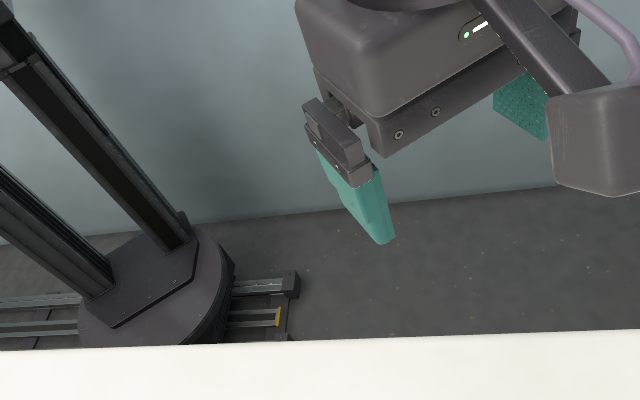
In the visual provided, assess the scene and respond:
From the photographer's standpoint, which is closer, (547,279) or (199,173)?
(547,279)

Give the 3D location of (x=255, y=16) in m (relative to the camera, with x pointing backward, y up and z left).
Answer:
(-1.087, 0.420, 0.148)

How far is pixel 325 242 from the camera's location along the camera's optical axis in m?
1.551

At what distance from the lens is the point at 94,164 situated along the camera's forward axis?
3.555 ft

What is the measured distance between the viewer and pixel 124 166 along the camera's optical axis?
1123mm

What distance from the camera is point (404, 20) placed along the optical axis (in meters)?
0.155

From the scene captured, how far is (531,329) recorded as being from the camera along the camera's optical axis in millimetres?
1207

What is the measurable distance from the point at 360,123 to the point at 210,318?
1117 mm

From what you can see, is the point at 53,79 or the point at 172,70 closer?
the point at 53,79

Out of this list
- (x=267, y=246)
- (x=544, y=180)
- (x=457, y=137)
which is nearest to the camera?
(x=457, y=137)

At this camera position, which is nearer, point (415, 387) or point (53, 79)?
point (415, 387)

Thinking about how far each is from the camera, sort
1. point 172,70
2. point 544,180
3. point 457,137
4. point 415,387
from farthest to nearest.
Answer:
point 544,180
point 457,137
point 172,70
point 415,387

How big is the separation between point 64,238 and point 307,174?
69.9cm

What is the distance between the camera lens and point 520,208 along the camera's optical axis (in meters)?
1.436

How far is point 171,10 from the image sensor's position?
1.091 m

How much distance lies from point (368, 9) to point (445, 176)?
1347mm

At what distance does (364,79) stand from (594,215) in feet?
4.671

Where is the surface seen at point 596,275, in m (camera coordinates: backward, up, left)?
(-1.248, -0.199, -0.727)

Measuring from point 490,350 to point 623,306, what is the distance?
1.088 metres

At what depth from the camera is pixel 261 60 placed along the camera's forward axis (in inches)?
46.41

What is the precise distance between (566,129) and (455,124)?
48.48 inches

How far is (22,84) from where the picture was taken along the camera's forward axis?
91.5 centimetres

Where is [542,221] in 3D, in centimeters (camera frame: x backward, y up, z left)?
(-138.9, -6.3, -65.1)
